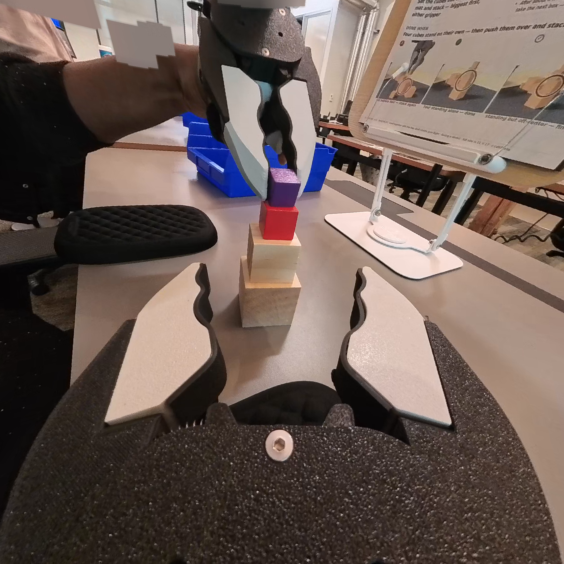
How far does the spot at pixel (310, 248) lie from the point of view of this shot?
Depth: 37.3 cm.
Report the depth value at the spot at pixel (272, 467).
Its depth is about 4.6 cm.
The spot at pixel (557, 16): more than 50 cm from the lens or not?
No
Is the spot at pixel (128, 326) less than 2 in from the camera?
No
